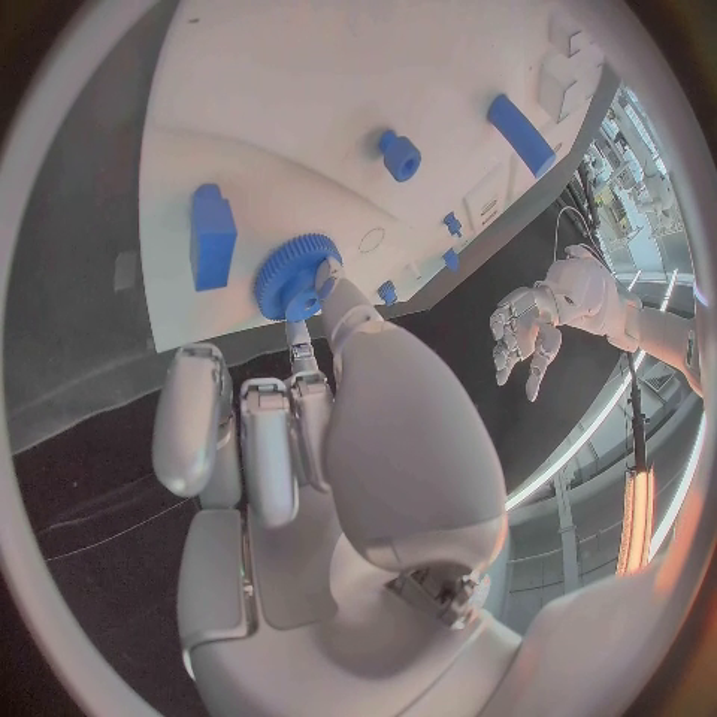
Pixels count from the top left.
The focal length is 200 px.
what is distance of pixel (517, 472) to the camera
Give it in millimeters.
879 mm.

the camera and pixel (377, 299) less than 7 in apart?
No.

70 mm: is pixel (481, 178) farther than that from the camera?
Yes.

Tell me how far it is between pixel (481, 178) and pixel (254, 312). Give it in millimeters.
223 mm.

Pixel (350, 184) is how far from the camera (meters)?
0.082 m.

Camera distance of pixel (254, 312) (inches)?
5.4 in.

